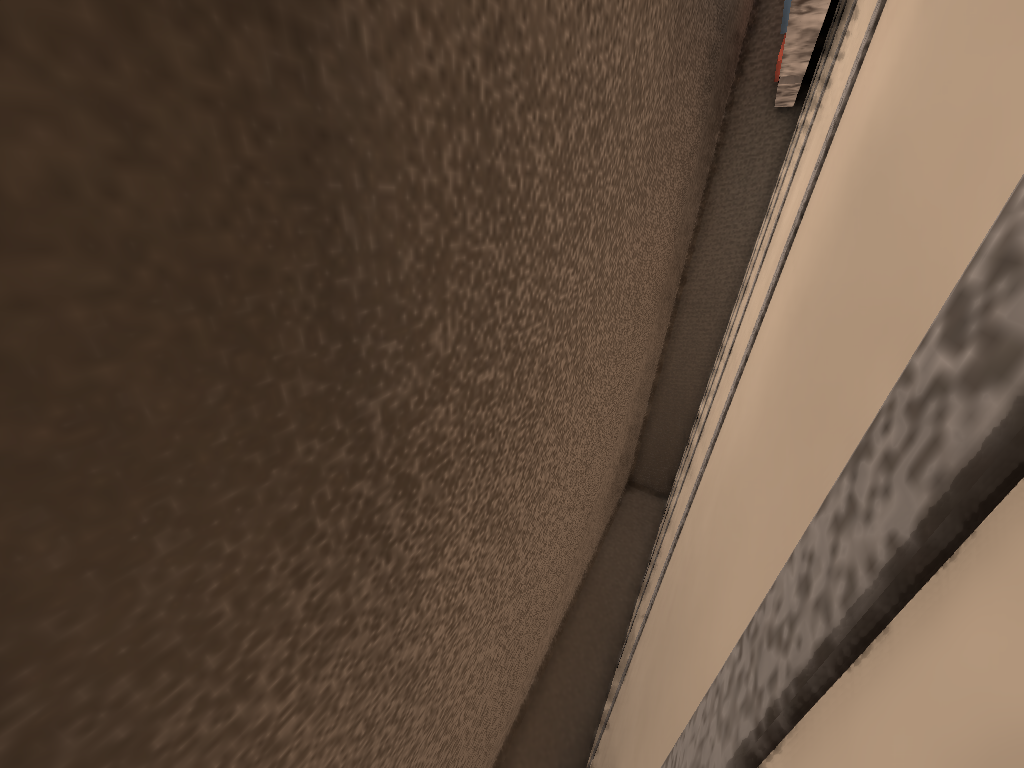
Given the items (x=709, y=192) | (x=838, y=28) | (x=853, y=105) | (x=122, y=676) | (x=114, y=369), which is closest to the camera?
(x=114, y=369)

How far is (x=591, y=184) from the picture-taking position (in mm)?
361

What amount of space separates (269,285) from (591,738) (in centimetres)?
112.2

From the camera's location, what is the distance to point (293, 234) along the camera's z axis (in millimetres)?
138

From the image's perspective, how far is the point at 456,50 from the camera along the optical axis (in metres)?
0.177

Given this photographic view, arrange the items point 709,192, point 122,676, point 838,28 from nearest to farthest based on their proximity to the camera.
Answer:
point 122,676
point 838,28
point 709,192

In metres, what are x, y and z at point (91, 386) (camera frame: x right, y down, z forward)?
(-0.117, 0.001, 0.103)

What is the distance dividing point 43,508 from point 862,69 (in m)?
0.369

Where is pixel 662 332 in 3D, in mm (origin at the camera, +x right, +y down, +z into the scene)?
(476, -163, 1173)

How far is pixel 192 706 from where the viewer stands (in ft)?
0.513

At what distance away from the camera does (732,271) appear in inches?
43.57

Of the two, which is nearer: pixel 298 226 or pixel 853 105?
pixel 298 226

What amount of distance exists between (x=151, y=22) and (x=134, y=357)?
0.087 metres

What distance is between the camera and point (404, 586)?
275mm

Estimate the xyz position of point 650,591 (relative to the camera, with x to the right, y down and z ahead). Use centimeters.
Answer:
(20.5, 30.7, 54.9)

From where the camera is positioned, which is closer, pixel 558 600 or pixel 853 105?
pixel 853 105

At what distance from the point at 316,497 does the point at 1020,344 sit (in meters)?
0.213

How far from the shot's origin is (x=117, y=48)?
0.296ft

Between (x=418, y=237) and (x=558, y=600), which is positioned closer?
(x=418, y=237)

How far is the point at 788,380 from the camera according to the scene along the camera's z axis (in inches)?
4.94

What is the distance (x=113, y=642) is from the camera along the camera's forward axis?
125 mm

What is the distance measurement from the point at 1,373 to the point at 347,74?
137 millimetres

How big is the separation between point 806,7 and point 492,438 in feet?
2.116
